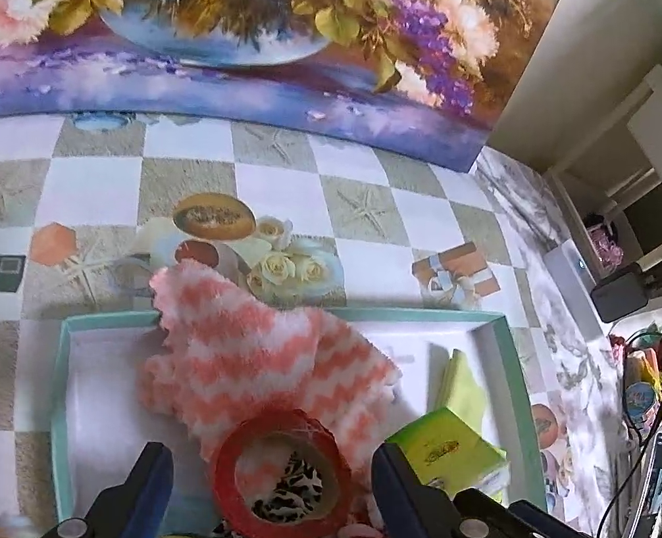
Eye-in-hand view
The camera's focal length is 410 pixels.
**Question:** I'd like the distance from the camera to point (556, 363).
A: 70.3 centimeters
B: 17.1 centimeters
C: 8.4 centimeters
D: 34.7 centimeters
**Answer:** D

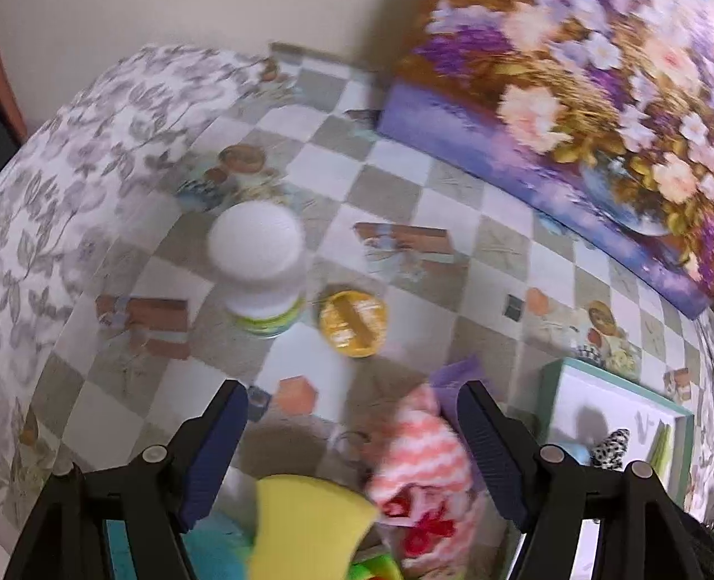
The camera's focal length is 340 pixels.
**Question:** I'd like the distance from the camera to point (119, 379).
A: 36.7 centimeters
B: 12.6 centimeters
C: 21.5 centimeters
D: 7.4 centimeters
**Answer:** C

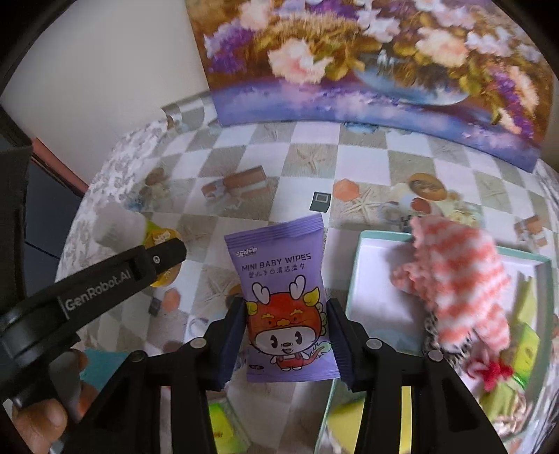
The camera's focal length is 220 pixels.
**Question:** I'd like the distance from the camera to point (162, 150).
A: 22.1 centimeters
B: 13.6 centimeters
C: 35.9 centimeters
D: 58.4 centimeters
**Answer:** C

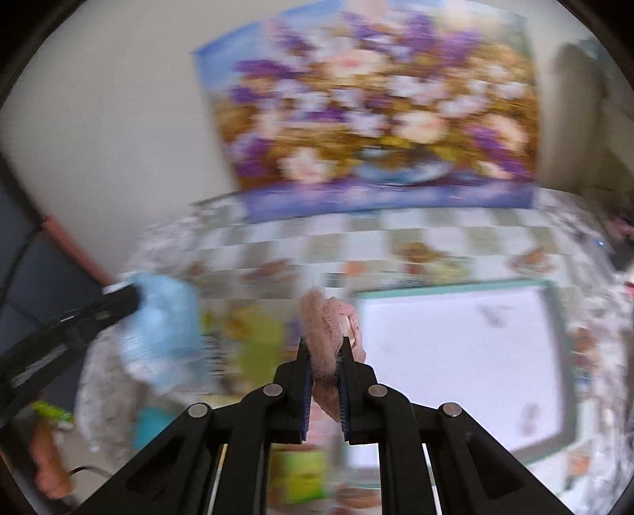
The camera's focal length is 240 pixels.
**Question:** I'd like the distance from the camera to point (436, 109).
A: 89.1 centimeters
B: 159.7 centimeters
C: 49.7 centimeters
D: 27.7 centimeters
**Answer:** D

